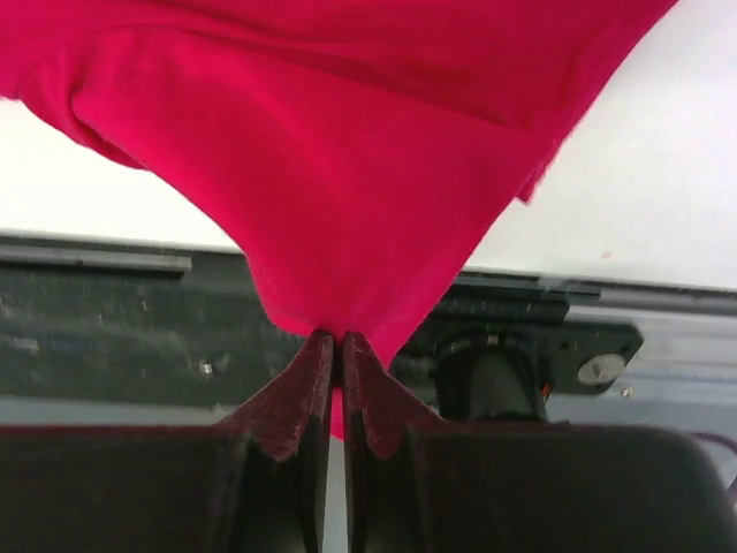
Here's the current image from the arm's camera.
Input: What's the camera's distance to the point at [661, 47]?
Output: Around 21 centimetres
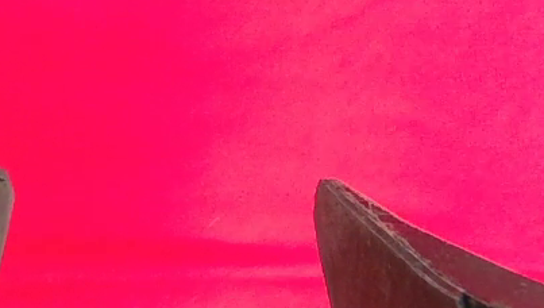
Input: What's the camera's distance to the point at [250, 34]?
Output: Around 25 centimetres
